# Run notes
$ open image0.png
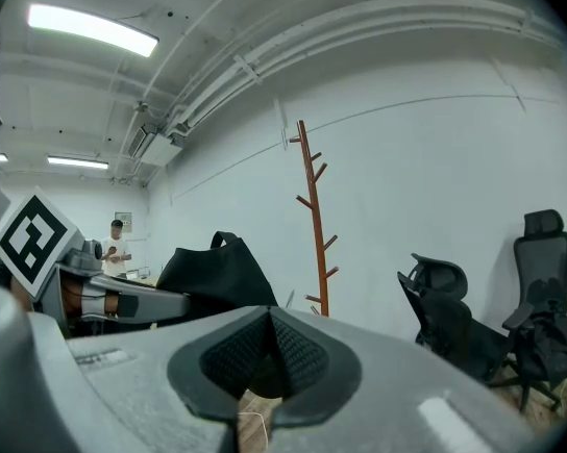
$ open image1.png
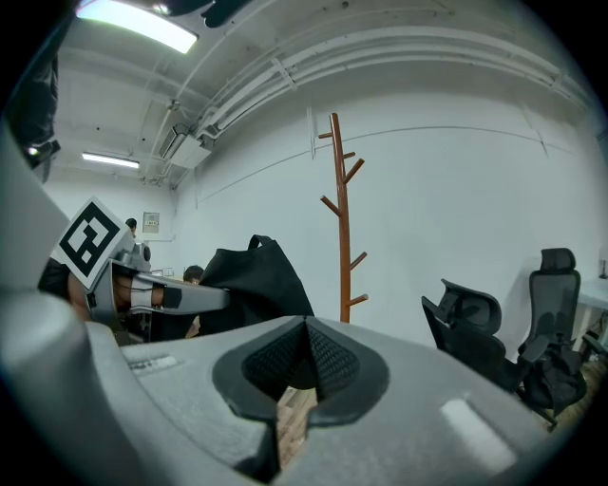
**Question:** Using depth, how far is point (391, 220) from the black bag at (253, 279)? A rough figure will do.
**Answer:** 105 cm

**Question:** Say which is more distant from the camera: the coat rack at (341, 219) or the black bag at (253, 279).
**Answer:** the coat rack

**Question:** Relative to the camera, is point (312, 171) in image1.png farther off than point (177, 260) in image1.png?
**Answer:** no

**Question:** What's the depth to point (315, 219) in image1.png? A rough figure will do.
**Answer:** 123 cm

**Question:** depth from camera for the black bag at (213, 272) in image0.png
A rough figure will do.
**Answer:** 17 cm

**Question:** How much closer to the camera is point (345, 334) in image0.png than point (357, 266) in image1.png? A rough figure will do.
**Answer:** 98 cm

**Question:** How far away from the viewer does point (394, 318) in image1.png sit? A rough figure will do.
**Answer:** 90 cm

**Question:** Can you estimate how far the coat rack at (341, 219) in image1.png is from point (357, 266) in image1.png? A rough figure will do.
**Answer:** 72 cm

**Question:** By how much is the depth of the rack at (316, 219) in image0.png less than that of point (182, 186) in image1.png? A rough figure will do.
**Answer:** 224 cm

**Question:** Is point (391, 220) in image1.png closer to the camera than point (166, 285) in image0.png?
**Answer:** no

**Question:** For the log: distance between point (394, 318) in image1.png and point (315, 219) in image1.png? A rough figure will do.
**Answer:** 101 cm

